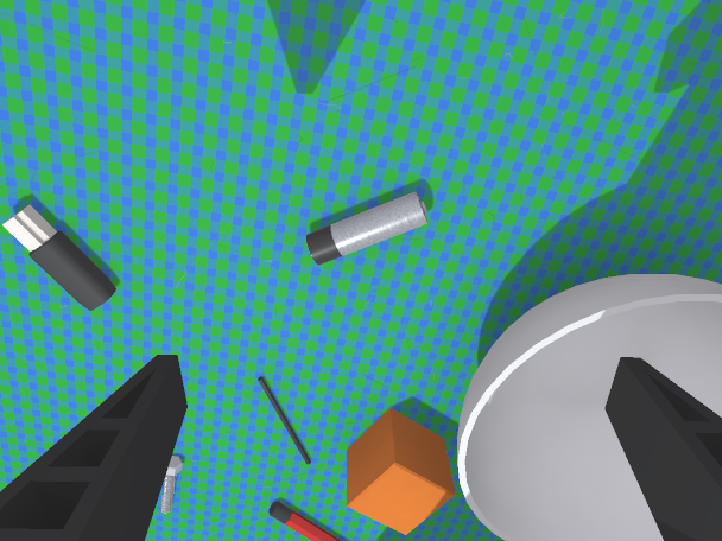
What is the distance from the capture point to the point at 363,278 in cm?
25.8

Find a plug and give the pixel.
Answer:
[61,259]

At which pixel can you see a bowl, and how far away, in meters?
(558, 420), 0.296 meters

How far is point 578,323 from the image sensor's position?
0.652 ft

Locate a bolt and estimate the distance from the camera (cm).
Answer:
[170,483], 31.1 cm

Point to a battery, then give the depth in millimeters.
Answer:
[367,228], 231 millimeters

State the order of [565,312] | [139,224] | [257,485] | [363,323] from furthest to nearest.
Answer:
[257,485]
[363,323]
[139,224]
[565,312]

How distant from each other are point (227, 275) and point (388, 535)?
202 millimetres

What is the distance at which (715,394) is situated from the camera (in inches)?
10.62

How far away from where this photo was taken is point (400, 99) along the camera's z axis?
0.718ft

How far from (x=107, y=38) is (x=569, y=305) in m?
0.196

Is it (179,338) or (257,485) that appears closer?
(179,338)

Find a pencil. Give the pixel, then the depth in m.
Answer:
(314, 532), 0.334 m

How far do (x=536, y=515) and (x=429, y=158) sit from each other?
18.2 centimetres

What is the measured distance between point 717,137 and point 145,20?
0.743 ft

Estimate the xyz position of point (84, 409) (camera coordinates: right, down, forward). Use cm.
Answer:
(-14.4, 7.3, 29.3)

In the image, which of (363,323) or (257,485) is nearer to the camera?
(363,323)

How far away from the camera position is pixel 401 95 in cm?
21.8

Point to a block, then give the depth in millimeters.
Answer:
(398, 472), 266 millimeters

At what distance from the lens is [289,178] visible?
234 mm

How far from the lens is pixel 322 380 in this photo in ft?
0.941

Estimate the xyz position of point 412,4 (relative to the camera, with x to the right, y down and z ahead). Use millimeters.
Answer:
(19, -95, 203)

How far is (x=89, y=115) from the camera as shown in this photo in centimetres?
22.0
